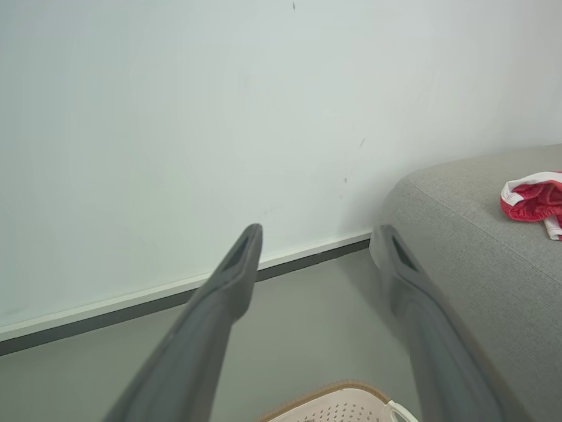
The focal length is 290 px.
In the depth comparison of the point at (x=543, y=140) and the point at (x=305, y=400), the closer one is the point at (x=305, y=400).
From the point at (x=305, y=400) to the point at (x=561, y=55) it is 115 cm.
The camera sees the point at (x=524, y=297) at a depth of 35 cm.
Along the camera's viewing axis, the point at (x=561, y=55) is 73 cm out.
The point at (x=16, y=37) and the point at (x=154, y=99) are 17 cm apart.
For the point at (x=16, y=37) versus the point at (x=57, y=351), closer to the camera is the point at (x=16, y=37).
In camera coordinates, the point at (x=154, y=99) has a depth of 46 cm.
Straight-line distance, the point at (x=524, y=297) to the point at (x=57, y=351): 83 cm.
